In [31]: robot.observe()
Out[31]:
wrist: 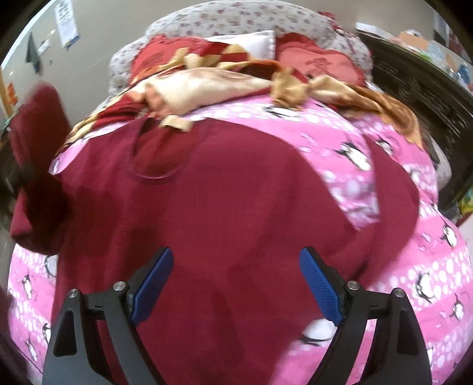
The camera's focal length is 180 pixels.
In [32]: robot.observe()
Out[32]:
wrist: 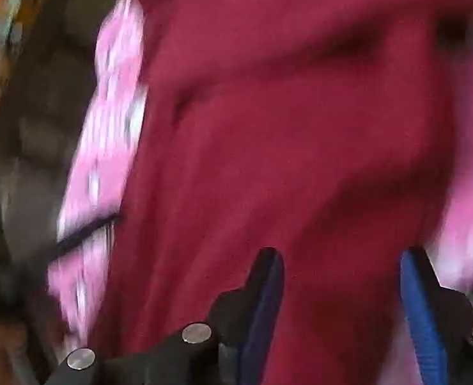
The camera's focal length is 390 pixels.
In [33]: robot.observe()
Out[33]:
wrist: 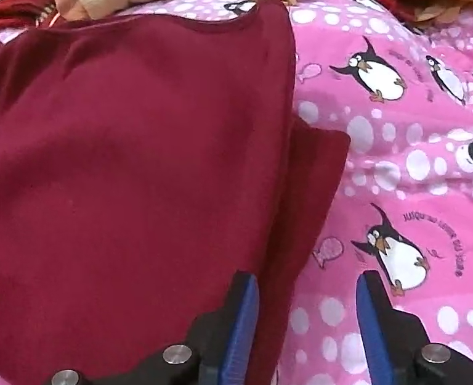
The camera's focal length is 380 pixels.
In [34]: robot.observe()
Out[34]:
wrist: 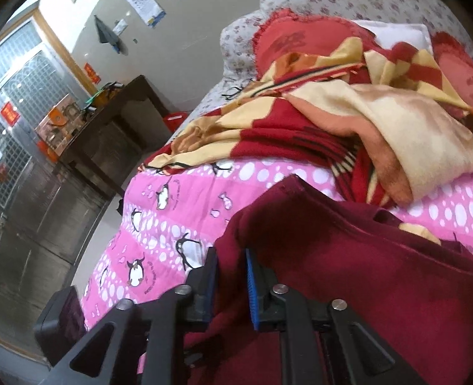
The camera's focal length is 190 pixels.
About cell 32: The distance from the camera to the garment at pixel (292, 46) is eighteen centimetres.
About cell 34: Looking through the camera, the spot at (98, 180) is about one hundred seventy-two centimetres away.
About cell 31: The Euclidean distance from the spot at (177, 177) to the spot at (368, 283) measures twenty-one centimetres.
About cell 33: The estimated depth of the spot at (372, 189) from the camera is twenty-three centimetres.
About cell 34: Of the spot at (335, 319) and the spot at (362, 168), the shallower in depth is the spot at (335, 319).
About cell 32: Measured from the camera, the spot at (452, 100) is thirteen centimetres away.
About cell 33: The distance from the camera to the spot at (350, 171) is twenty-four centimetres.
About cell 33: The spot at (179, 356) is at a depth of eight centimetres.
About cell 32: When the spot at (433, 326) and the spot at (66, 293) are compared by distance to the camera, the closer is the spot at (433, 326).
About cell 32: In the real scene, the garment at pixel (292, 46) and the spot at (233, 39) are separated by seven centimetres, point to point.
